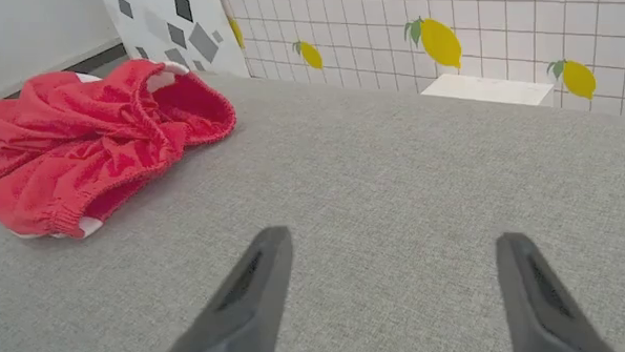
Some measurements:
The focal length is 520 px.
How far is the point at (x=408, y=107) from where the picture was taken?
Answer: Seen from the camera, the point at (x=408, y=107) lies at a depth of 42.5 cm.
Say the depth of the point at (x=551, y=304).
Answer: The camera's distance to the point at (x=551, y=304) comes out to 8.4 cm.
What's the range from the camera to the point at (x=532, y=343)?
Answer: The distance between the lens and the point at (x=532, y=343) is 8.1 cm.
From the camera, how far is the point at (x=601, y=74)?
Answer: The camera is separated from the point at (x=601, y=74) by 77.6 cm.
